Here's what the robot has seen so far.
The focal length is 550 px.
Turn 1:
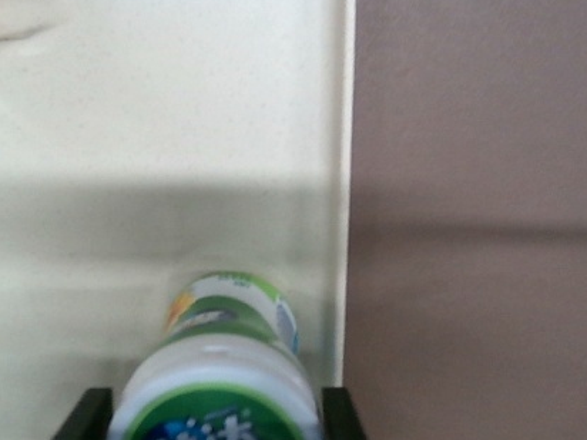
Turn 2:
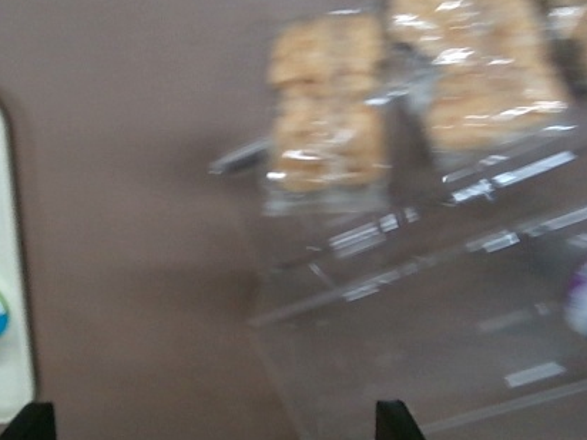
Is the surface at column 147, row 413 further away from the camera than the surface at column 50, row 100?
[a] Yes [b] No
[a]
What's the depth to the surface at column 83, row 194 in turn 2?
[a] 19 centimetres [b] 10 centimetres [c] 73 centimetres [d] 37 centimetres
[d]
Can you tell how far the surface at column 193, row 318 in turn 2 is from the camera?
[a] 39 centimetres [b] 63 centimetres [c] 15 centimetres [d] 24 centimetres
[a]
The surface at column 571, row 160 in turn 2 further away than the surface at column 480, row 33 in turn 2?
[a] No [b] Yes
[b]
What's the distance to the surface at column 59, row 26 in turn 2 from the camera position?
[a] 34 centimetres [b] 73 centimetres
[a]
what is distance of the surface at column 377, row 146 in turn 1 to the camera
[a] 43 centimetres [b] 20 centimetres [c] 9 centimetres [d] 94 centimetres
[b]
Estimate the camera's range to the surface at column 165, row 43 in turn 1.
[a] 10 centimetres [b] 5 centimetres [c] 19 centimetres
[c]
